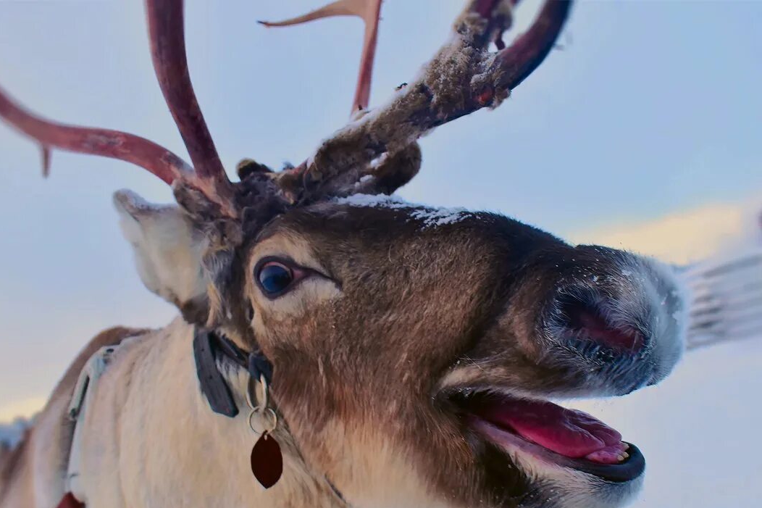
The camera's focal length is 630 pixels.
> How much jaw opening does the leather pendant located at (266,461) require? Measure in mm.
25 millimetres
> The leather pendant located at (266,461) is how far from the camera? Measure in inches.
20.7 inches
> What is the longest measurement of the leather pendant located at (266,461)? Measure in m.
0.048 metres
